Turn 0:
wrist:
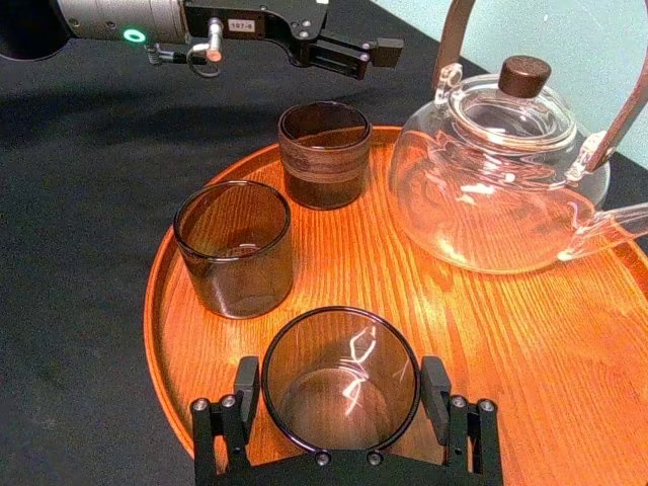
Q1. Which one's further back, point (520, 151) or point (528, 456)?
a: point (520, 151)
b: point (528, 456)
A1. a

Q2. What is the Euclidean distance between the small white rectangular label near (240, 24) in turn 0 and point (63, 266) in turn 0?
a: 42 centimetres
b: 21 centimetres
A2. b

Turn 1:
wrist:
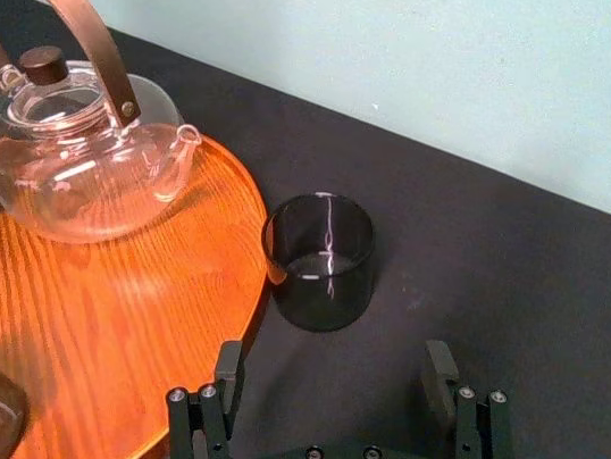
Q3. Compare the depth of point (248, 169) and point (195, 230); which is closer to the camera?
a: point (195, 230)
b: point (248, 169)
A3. a

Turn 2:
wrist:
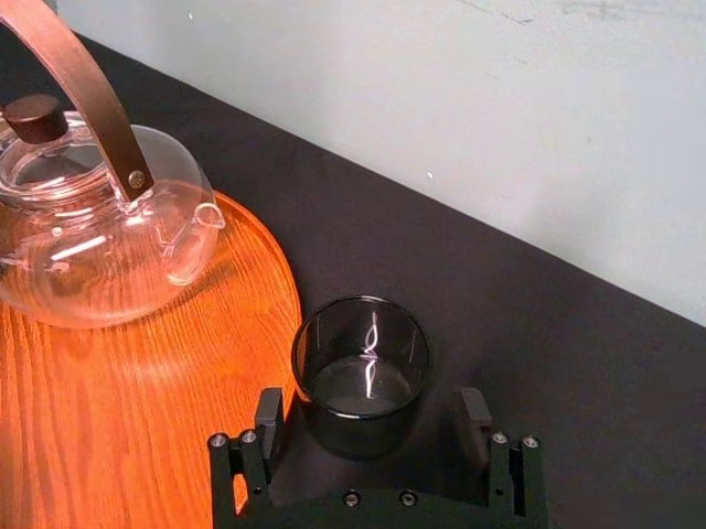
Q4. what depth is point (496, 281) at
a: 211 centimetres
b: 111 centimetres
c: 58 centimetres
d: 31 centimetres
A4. d

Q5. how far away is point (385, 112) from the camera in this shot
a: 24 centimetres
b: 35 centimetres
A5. b

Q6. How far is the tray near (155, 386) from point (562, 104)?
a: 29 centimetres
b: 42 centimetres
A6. a

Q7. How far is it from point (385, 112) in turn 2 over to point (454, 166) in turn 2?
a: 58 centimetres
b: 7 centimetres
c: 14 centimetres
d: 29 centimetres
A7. b

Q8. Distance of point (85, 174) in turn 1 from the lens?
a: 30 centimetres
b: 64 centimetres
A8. a

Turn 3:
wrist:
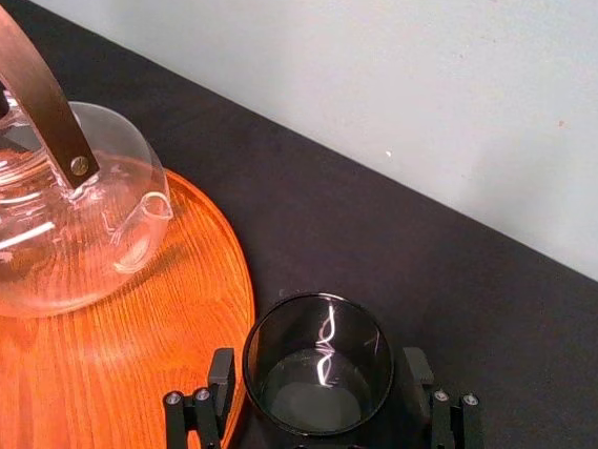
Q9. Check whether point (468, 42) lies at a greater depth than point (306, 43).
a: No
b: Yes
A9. a

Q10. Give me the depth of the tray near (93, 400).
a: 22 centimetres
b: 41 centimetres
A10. a

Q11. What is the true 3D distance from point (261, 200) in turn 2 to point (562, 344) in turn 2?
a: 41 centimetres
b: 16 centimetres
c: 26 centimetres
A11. c

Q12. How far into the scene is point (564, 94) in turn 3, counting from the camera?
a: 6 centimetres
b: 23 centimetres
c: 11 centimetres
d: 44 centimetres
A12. b

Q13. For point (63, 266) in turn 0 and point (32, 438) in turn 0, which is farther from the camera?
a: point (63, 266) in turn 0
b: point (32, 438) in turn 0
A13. a

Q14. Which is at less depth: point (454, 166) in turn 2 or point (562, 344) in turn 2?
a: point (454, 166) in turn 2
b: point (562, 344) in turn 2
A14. b

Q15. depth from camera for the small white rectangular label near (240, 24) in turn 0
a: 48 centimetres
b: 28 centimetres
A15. b

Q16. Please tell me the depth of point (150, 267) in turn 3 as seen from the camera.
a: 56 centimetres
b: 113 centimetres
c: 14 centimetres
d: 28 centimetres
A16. d

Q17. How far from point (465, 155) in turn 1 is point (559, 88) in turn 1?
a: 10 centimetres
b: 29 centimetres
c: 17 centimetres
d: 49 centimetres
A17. a

